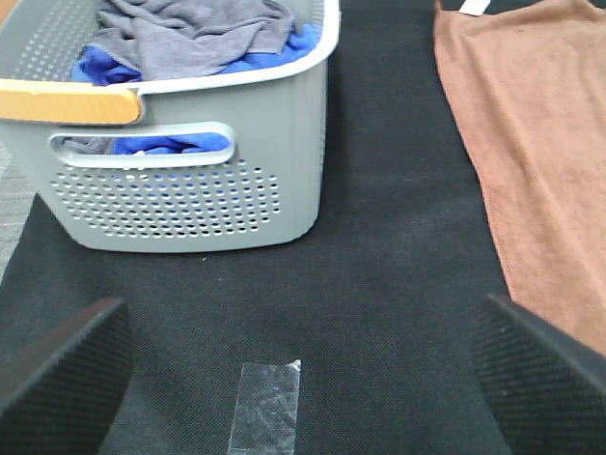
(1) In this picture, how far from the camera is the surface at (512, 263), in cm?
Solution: About 41.3 cm.
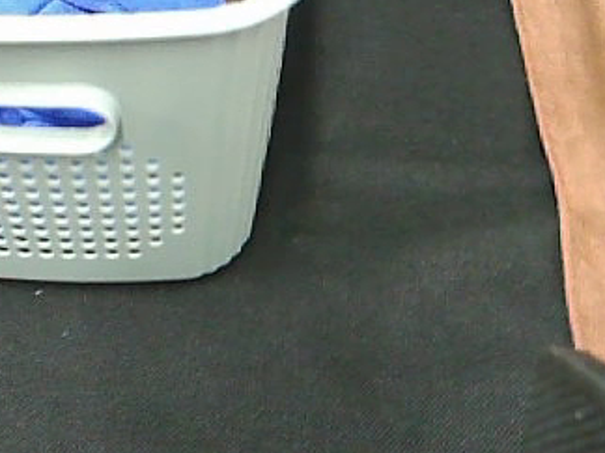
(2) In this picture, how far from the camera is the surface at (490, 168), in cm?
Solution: About 52.0 cm.
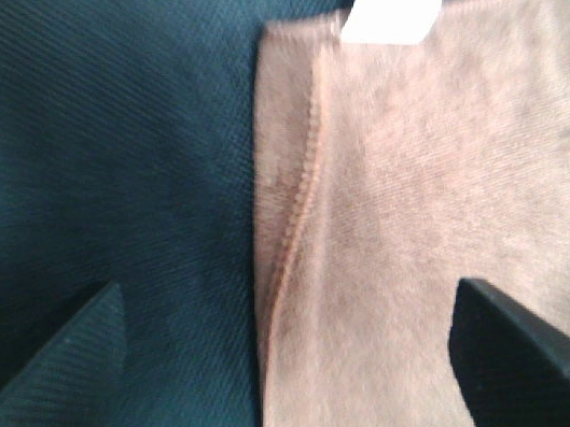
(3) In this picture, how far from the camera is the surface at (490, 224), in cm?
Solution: About 18.0 cm.
